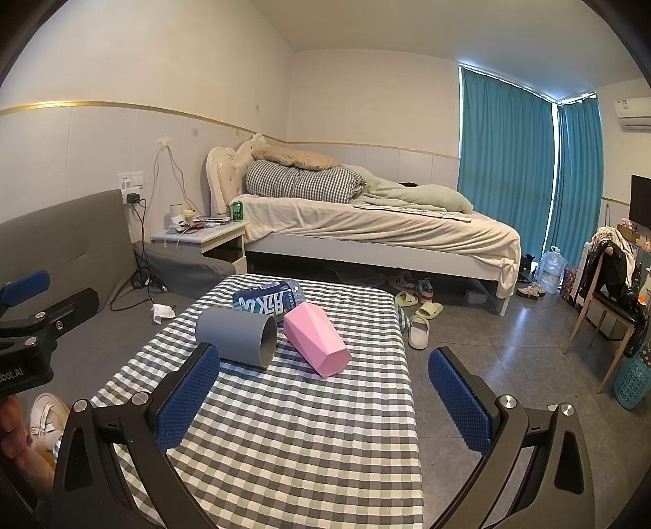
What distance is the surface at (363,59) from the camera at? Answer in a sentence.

From where the picture was taken, the surface at (363,59) is about 223.9 cm away.

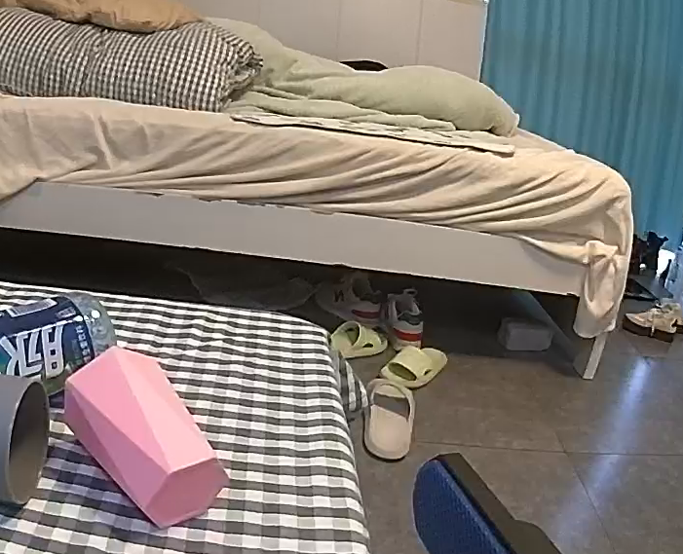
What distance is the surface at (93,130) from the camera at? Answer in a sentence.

From where the picture was taken, the surface at (93,130) is about 140.6 cm away.

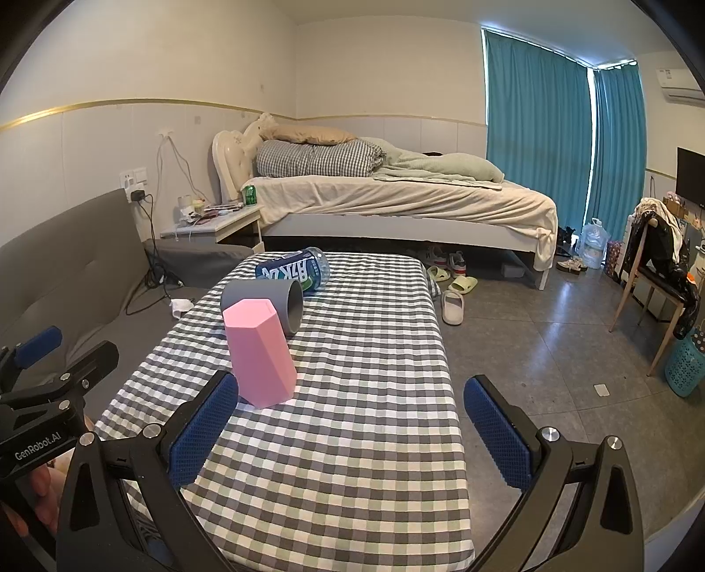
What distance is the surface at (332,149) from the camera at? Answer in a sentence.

From where the picture was taken, the surface at (332,149) is about 157.5 cm away.

